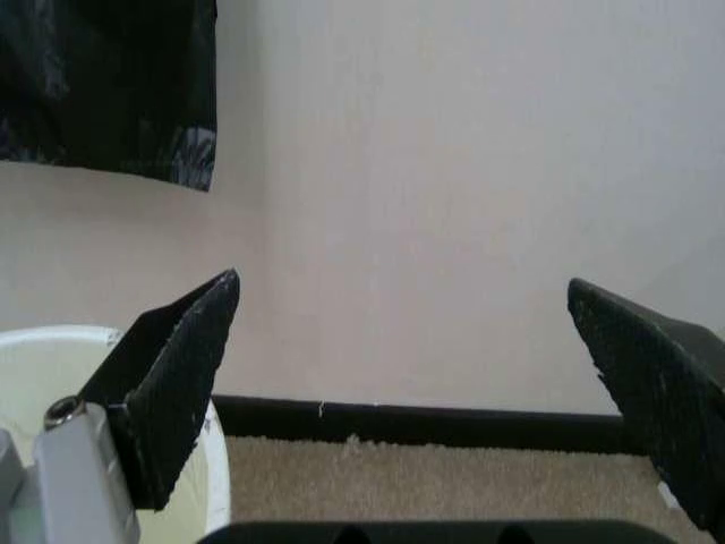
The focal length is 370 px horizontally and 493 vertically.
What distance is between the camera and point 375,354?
49.2 cm

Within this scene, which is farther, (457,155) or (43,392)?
(457,155)

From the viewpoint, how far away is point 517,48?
0.362 meters

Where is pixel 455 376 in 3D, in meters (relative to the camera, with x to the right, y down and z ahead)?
(0.133, 0.106, 0.505)

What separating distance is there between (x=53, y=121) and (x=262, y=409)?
345mm

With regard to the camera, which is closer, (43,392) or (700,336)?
(700,336)

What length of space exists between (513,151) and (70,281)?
542 millimetres

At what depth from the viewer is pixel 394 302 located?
46.4 cm

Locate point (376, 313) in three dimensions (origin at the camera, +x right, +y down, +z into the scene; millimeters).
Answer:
(22, 38, 469)

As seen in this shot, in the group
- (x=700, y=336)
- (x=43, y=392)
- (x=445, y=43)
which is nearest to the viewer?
(x=700, y=336)

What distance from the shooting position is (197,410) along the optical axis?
0.294 ft

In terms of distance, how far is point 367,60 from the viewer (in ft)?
1.202

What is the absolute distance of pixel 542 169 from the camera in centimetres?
40.3

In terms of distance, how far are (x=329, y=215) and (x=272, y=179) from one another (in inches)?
2.74

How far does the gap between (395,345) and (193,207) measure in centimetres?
27.9

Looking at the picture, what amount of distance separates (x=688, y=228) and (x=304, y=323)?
0.467 metres

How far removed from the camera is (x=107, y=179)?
409mm

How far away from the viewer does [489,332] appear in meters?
0.478

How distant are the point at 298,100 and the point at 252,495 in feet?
1.250

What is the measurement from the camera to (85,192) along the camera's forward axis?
0.414 m

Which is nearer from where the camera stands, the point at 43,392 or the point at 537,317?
the point at 43,392

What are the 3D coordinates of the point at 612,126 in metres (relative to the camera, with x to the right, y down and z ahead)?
(0.269, -0.117, 0.387)

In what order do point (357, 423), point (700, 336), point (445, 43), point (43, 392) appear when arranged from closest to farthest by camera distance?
1. point (700, 336)
2. point (43, 392)
3. point (445, 43)
4. point (357, 423)
